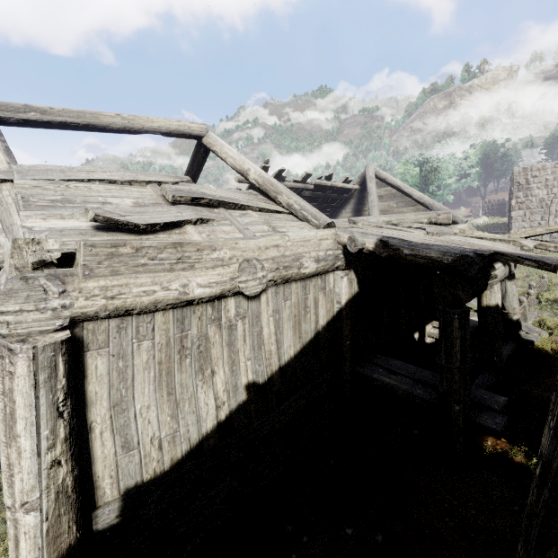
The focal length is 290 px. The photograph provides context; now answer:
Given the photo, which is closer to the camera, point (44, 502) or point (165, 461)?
point (44, 502)

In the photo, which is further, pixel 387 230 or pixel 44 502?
pixel 387 230

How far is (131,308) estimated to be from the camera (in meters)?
3.25

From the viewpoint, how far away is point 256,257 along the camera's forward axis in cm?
451

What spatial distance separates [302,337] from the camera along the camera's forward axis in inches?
208

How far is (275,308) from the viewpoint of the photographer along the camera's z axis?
482 cm

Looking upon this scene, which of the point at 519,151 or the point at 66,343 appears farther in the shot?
the point at 519,151

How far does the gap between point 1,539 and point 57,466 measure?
4.69 metres

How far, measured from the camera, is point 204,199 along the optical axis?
15.9ft

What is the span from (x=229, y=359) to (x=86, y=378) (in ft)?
5.64

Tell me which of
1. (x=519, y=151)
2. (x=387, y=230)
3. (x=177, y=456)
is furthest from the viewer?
(x=519, y=151)

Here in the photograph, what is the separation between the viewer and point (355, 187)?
586 inches

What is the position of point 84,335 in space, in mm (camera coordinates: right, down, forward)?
(-2057, 595, 3053)

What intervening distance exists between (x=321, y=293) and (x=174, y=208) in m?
3.02

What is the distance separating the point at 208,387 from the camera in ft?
12.9

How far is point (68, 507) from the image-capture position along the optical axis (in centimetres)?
275

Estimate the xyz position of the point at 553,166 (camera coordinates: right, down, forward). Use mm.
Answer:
(17815, -7317, 18491)

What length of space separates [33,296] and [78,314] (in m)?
0.40

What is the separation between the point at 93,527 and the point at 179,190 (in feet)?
14.5

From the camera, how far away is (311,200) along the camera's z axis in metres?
14.5

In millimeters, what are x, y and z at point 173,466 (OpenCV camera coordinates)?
(-1342, 2390, 3702)

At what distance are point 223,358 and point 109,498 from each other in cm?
193

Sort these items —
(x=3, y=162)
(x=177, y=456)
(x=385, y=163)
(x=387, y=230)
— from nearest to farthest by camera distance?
(x=177, y=456) → (x=3, y=162) → (x=387, y=230) → (x=385, y=163)
